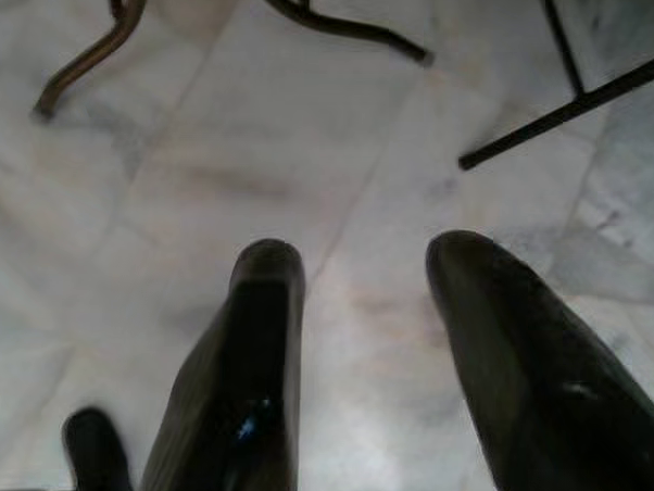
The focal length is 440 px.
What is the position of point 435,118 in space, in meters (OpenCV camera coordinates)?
(0.175, -0.204, 0.705)

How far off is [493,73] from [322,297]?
0.476m

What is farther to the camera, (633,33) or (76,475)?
(633,33)

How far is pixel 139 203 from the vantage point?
66.5cm

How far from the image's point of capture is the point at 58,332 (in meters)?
0.633

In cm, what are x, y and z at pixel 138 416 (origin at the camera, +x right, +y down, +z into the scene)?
(-27.0, 24.5, 62.3)

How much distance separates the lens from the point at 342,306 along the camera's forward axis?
2.158 ft

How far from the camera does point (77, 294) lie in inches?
25.29

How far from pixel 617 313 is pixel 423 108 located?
0.438 metres

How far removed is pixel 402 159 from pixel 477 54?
0.243 m

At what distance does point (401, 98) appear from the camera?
2.319 feet

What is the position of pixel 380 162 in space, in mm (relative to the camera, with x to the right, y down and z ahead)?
(85, -130, 687)

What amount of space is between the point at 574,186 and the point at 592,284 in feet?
0.512

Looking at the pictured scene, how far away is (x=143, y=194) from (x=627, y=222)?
757mm

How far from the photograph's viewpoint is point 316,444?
63.1cm

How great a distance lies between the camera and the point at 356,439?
0.634 meters

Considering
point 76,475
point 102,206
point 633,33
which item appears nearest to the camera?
point 76,475

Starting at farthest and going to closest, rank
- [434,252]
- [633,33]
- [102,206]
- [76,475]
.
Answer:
1. [633,33]
2. [102,206]
3. [76,475]
4. [434,252]

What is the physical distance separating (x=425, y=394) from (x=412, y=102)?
0.455 m

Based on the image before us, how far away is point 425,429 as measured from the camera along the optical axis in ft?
2.098

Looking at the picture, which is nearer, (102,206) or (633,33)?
(102,206)

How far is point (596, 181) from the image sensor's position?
70.0 centimetres

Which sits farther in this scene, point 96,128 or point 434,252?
point 96,128
